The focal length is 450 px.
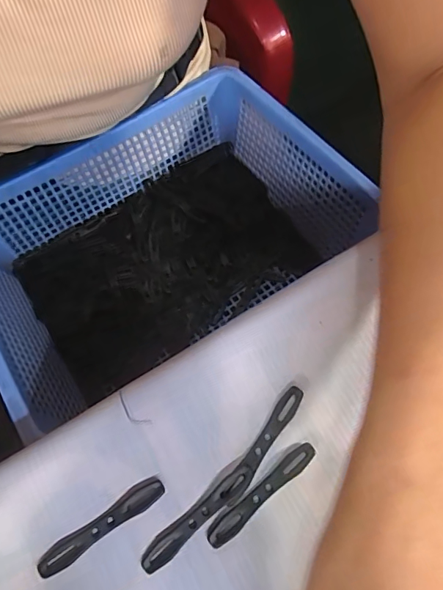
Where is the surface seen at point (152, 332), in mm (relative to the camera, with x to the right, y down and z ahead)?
(-62, 34, 405)

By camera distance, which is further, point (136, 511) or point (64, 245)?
point (64, 245)

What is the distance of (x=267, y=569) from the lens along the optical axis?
0.223m

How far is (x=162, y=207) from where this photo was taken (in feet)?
1.442

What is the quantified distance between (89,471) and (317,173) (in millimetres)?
289

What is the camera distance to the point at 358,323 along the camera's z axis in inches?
10.17

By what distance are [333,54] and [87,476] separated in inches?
30.94

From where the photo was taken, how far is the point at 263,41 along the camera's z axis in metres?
0.490

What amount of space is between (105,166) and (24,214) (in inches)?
3.37

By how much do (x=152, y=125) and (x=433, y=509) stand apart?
372 mm

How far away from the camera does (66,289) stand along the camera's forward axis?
0.419 meters

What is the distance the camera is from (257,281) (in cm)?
42.1

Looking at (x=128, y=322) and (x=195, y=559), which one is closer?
(x=195, y=559)

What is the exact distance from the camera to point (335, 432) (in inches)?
9.53

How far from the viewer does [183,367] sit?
0.246 metres

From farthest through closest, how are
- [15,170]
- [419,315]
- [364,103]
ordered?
[364,103] → [15,170] → [419,315]

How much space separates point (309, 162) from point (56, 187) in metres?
0.226

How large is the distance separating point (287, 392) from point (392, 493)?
9.1 centimetres

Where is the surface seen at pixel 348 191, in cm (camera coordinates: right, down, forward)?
(10.2, -8.3, 35.7)

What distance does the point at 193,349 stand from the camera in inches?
9.89

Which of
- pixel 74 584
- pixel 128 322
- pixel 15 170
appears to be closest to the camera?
pixel 74 584

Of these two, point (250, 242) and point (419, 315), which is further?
point (250, 242)

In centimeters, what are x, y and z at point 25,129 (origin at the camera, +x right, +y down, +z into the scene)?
(-13.7, -11.6, 30.8)
